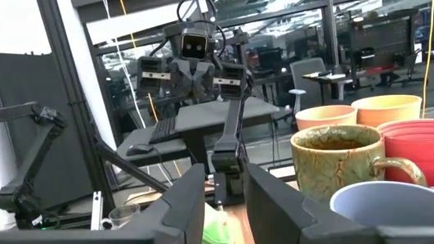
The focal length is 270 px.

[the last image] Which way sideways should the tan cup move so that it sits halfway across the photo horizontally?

left

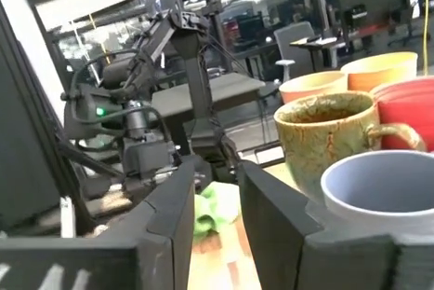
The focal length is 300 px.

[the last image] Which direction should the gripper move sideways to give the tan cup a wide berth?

left

